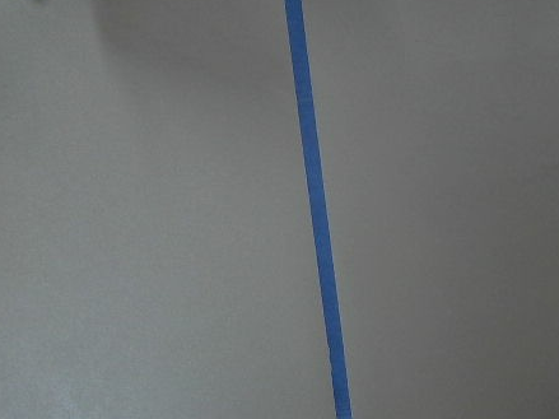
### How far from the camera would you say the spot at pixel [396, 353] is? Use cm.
38.3 cm.

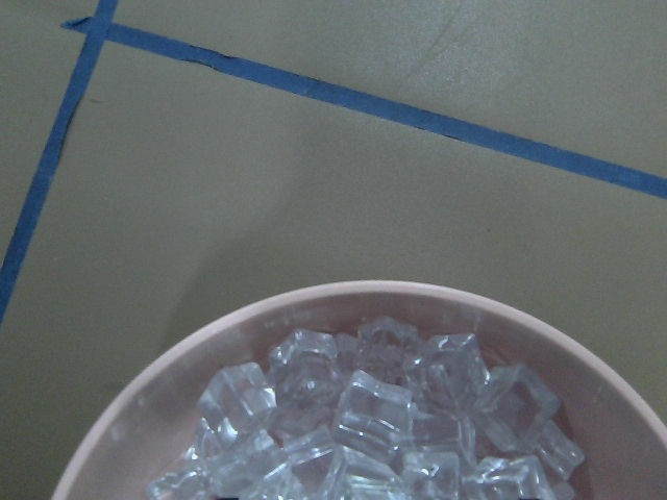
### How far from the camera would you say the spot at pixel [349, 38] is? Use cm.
24.9 cm.

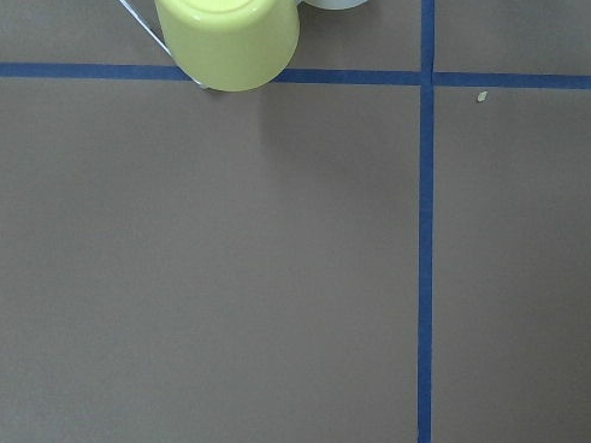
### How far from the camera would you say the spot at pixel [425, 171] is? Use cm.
39.4 cm.

